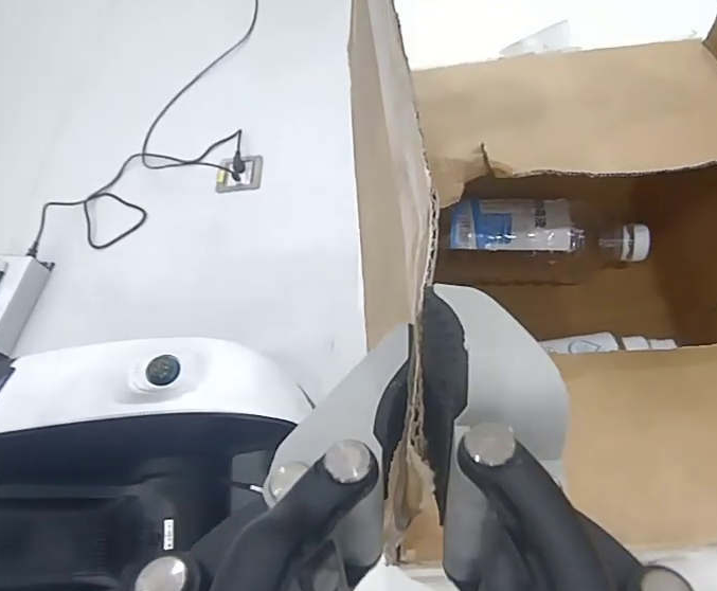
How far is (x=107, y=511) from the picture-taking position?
749 mm

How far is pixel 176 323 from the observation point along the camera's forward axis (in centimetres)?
119.5

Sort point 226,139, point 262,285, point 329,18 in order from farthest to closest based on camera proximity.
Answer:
1. point 329,18
2. point 226,139
3. point 262,285

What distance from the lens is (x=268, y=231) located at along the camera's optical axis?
1.28 meters

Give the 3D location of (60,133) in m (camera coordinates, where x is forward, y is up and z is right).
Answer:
(1.610, 0.470, -0.871)

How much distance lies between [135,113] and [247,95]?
1.105 ft

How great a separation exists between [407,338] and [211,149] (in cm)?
145.2

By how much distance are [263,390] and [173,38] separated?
4.848 ft

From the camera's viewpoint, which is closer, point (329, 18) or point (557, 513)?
point (557, 513)

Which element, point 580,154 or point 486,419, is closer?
point 486,419

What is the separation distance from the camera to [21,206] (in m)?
1.49

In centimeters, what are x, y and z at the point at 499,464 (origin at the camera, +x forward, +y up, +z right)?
(7.9, -2.7, 2.2)

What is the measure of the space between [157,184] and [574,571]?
4.942 ft

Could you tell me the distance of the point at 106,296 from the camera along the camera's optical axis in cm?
127.7

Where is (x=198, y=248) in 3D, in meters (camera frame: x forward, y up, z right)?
(1.290, 0.110, -0.386)

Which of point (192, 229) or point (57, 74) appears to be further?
point (57, 74)

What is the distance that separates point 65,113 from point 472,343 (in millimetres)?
1877

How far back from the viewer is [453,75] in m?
0.33

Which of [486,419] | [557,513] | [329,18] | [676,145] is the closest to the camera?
[557,513]

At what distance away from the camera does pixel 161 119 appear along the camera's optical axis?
1.56m

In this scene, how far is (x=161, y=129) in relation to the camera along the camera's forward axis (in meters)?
1.53

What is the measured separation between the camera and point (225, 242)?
4.214ft

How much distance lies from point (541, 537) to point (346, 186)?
49.79 inches
